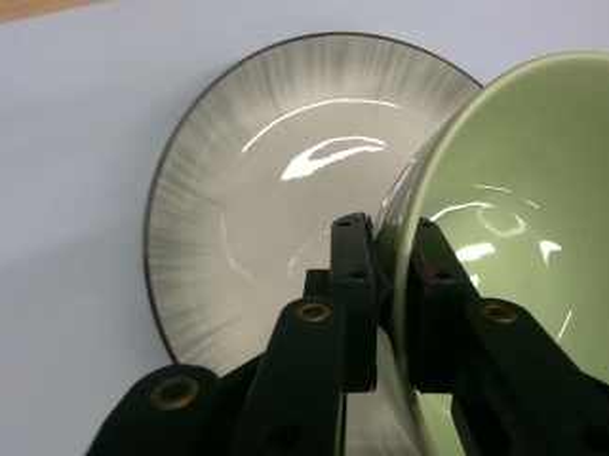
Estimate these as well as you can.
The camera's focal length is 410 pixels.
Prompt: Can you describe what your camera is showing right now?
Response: A black gripper is holding the rim of a green bowl beside a grey plate with a dark rim on a pale surface.

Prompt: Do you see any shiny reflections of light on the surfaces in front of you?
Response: Yes, several bright reflections.

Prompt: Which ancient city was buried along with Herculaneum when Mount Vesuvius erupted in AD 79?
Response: Pompeii was buried along with Herculaneum in that eruption.

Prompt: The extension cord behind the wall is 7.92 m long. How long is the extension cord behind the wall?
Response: The extension cord is 7.92 m long.

Prompt: How distant is the green bowl at x=583, y=219 from the spot at pixel x=299, y=327 (inches)? Just the number.
Response: 6.2

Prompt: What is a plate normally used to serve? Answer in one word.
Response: Food

